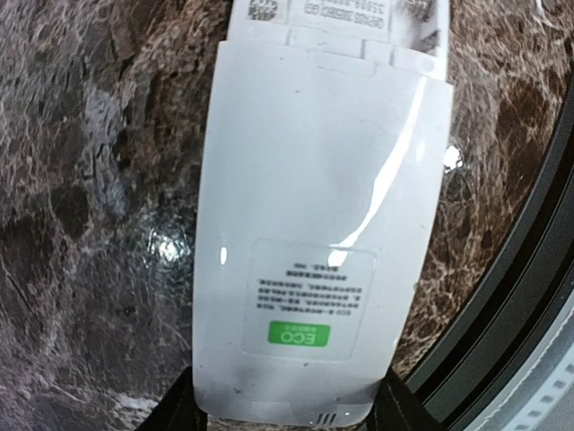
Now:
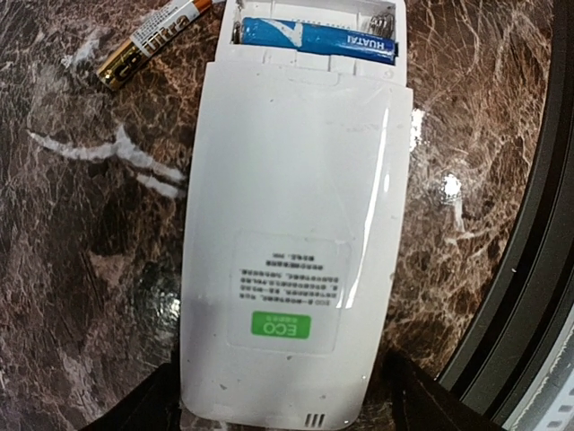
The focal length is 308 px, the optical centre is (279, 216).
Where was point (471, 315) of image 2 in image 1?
[560, 99]
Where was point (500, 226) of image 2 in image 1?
[570, 31]
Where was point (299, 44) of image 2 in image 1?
moved
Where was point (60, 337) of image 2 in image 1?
[97, 62]
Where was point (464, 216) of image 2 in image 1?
[543, 7]
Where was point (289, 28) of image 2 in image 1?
moved
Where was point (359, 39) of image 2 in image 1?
moved
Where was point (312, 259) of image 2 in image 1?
moved
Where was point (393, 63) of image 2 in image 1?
moved
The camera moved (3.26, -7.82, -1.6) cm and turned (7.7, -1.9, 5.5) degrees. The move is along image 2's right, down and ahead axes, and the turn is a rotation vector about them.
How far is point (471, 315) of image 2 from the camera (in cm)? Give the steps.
Match in image 1: (560, 99)
Lens distortion: too large to triangulate
Depth by eye ~ 9.2 cm
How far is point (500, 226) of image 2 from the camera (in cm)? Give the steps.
Match in image 1: (570, 31)
Lens distortion: too large to triangulate
Depth by eye ~ 8.9 cm
